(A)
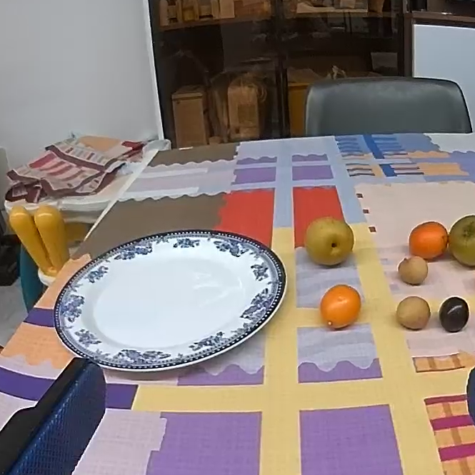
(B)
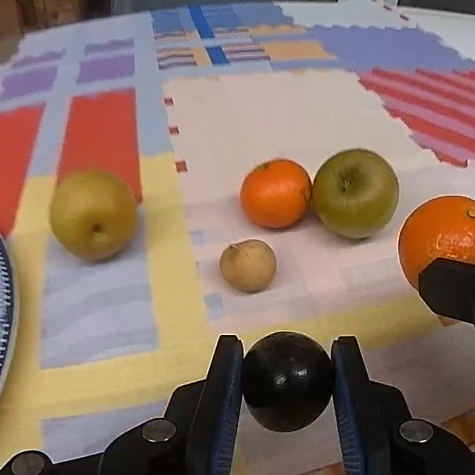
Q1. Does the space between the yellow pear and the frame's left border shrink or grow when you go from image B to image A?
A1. grow

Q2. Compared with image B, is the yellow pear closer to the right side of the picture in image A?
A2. yes

